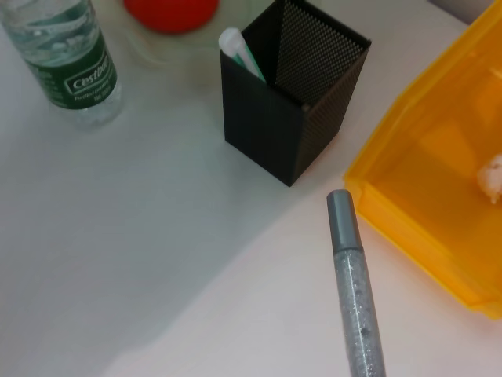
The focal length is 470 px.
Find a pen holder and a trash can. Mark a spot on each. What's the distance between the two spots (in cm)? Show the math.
Pen holder: at (290, 130), depth ~ 32.0 cm
Trash can: at (439, 181), depth ~ 39.0 cm
Difference across the image ~ 13.1 cm
Depth difference = 39.0 - 32.0 = 7.0 cm
Distance = sqrt(difference across the image**2 + depth difference**2) = sqrt(13.1**2 + 7.0**2) = 14.9 cm
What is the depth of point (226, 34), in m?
0.30
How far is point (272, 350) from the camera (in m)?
0.34
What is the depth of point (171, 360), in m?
0.33
